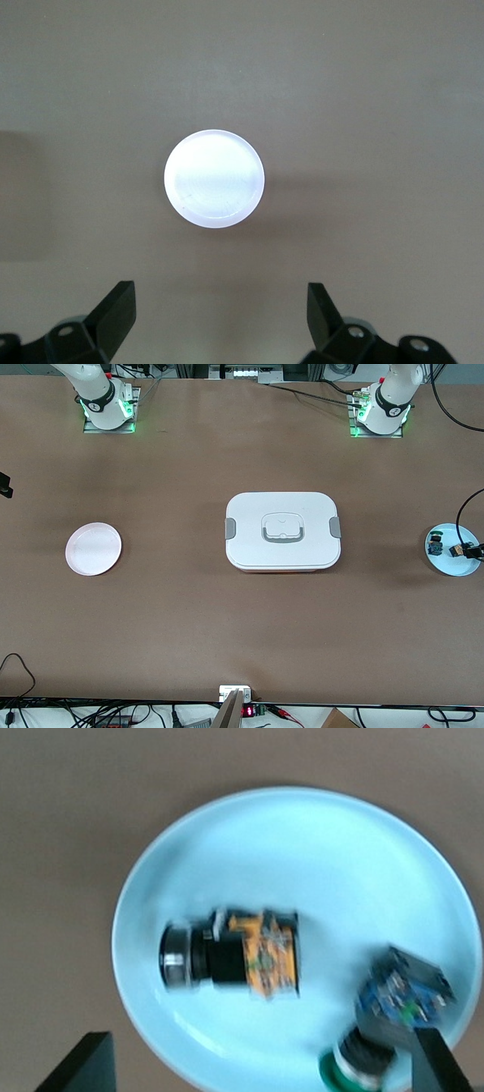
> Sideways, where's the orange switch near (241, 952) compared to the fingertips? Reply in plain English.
To line the gripper up with the orange switch near (241, 952), it needs to move 1.6 cm to the left.
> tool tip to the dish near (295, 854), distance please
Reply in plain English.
Straight-line range from the fingertips to the dish near (295, 854): 10.3 cm.
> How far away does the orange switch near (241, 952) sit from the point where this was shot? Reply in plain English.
The orange switch near (241, 952) sits 23.7 cm from the camera.
